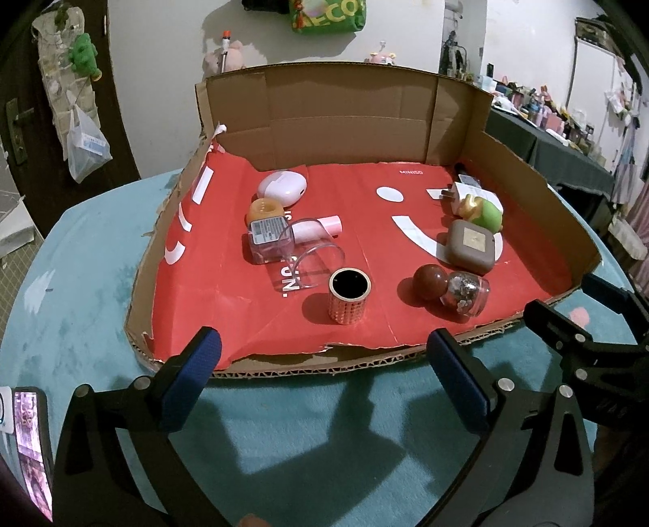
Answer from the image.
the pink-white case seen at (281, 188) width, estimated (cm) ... 4
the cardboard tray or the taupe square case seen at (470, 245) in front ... cardboard tray
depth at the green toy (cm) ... 20
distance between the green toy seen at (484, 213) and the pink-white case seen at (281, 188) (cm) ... 20
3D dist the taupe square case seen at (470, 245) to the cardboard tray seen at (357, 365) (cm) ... 15
